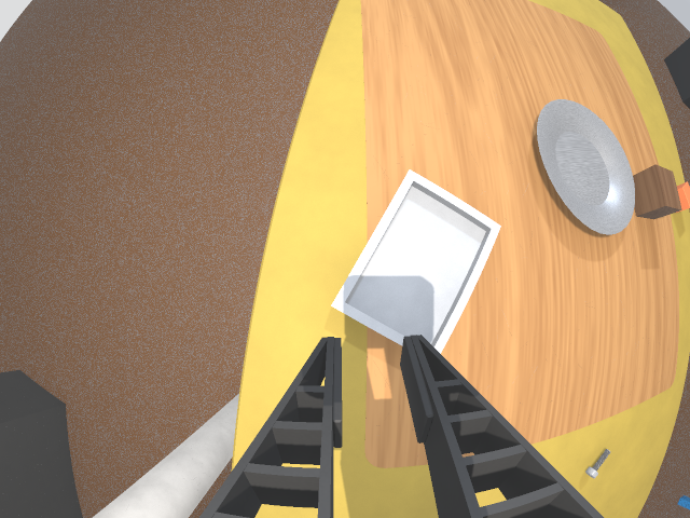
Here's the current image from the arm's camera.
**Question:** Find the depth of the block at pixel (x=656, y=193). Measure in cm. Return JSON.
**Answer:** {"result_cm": 20.2}

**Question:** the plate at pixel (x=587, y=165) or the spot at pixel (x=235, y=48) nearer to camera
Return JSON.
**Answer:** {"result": "plate at pixel (x=587, y=165)"}

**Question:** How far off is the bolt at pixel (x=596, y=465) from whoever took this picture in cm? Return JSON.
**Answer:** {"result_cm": 18.9}

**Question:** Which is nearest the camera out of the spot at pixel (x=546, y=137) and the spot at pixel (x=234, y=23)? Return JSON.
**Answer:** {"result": "spot at pixel (x=546, y=137)"}

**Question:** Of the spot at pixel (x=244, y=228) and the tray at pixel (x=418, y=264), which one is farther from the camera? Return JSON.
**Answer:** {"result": "spot at pixel (x=244, y=228)"}

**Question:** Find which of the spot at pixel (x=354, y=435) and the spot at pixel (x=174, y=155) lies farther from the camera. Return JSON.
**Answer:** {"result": "spot at pixel (x=174, y=155)"}

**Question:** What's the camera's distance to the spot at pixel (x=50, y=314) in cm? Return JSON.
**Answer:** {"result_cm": 78.9}

